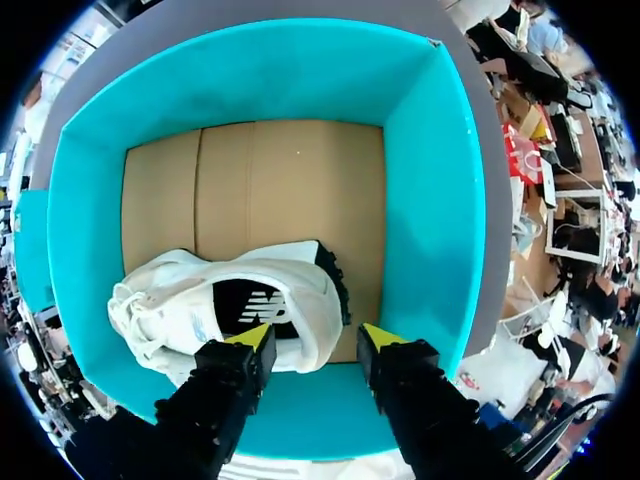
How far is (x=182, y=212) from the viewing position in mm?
207

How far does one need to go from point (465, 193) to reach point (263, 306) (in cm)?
17.7

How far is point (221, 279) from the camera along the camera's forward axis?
4.95 inches

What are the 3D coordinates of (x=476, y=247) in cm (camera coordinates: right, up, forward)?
(7.9, -0.1, 8.4)

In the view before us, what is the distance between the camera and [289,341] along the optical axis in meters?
0.158

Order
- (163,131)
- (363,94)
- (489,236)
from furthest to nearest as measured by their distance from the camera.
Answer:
(489,236), (163,131), (363,94)

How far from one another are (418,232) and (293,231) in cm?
12.0

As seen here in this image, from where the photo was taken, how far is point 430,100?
4.07 inches

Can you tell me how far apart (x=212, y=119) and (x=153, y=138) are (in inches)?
4.01

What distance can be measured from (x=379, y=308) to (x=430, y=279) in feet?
0.357

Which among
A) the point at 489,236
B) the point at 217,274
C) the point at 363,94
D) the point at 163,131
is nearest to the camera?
the point at 217,274

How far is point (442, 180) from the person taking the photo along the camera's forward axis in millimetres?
111

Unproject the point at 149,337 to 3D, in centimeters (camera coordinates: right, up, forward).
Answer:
(-14.6, -8.0, 12.7)

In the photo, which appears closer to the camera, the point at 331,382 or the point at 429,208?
the point at 429,208

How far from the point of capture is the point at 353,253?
21.7cm

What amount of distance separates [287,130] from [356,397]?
0.284 m

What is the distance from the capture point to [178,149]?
0.649 ft

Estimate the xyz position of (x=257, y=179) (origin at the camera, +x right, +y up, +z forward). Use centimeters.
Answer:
(-6.3, 6.8, 20.7)

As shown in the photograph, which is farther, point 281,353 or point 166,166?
point 166,166

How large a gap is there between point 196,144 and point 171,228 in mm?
104

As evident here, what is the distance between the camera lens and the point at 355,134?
0.675 feet

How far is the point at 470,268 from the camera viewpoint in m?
0.088

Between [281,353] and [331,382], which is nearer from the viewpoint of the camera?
[281,353]
